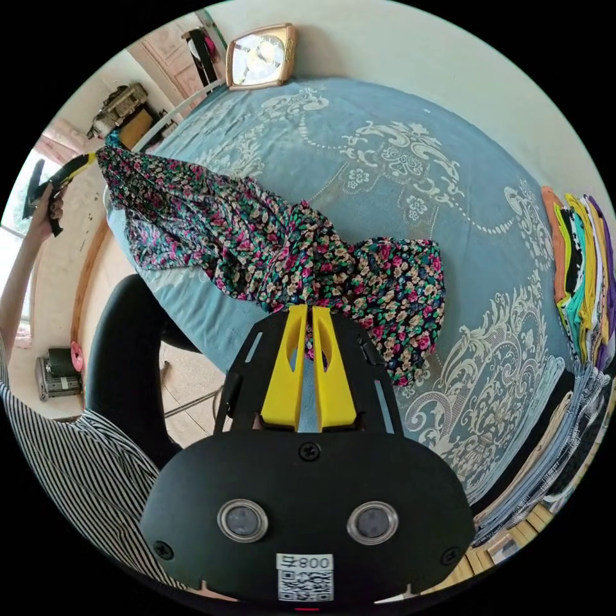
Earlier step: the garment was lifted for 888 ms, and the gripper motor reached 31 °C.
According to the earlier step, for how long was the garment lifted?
The garment was lifted for 888 ms.

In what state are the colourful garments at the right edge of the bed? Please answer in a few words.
Folded and stacked

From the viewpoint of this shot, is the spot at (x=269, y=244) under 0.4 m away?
yes

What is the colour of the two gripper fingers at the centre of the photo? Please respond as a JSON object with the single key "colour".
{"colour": "yellow"}

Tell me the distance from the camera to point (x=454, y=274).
0.23 m

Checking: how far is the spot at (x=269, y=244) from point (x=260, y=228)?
0.04 m

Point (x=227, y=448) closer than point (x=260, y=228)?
yes

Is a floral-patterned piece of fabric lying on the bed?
Yes, a floral-patterned piece of fabric is lying on the bed.

